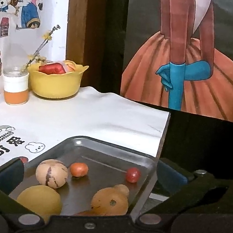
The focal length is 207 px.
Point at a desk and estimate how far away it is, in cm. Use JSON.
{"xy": [77, 113], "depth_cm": 60.8}
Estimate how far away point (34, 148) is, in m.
0.42
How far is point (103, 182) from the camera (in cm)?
33.3
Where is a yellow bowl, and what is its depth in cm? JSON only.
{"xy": [56, 84], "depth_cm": 63.8}
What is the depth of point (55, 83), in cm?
63.6
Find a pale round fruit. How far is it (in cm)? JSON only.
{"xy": [51, 173], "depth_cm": 29.6}
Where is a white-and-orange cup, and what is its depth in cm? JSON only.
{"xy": [16, 87], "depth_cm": 59.9}
